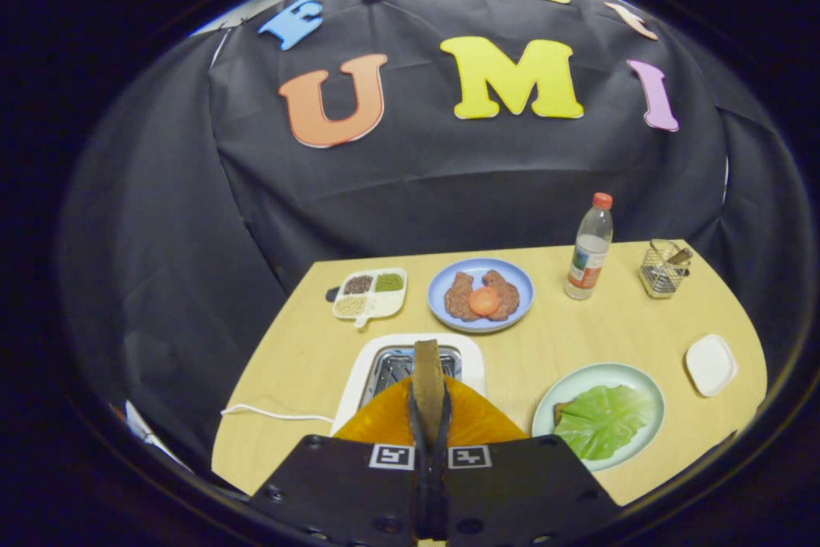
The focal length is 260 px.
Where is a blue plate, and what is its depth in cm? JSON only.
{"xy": [475, 266], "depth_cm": 55.9}
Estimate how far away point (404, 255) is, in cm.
76.6
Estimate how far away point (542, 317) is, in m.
0.423
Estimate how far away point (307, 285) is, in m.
0.601
